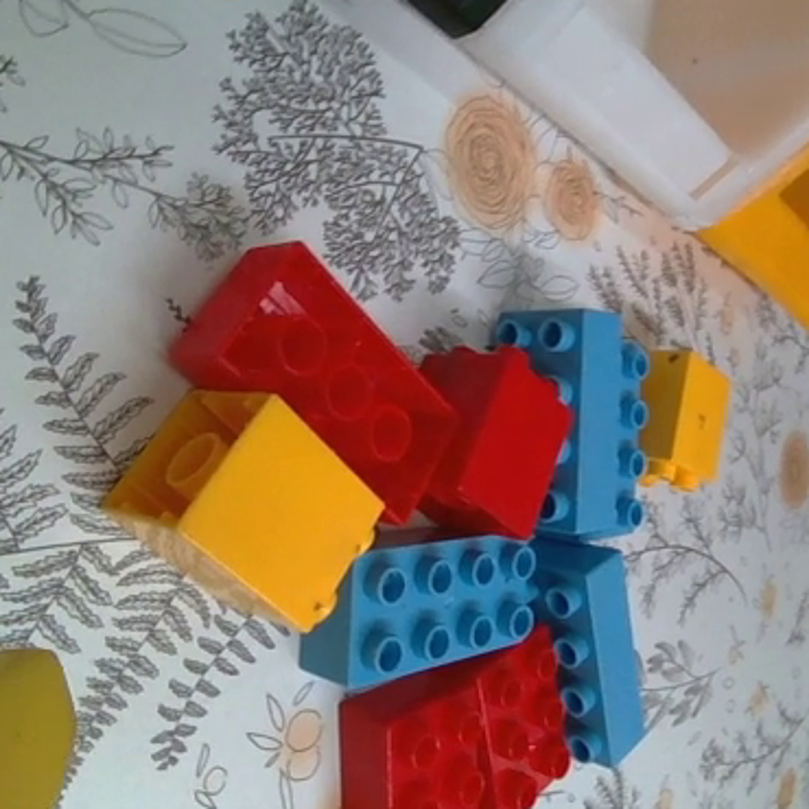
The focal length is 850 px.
Query: right or left: where does the blue brick @ (580, 348) have to go to get to the yellow lego @ (235, 490)?
A) left B) right
Result: A
Query: quick one: in the image, would the blue brick @ (580, 348) go down or up to get to the yellow lego @ (235, 490)?
A) down B) up
Result: A
Query: In terms of distance from the camera, is the blue brick @ (580, 348) closer or farther than the yellow lego @ (235, 490)?
A) closer B) farther
Result: B
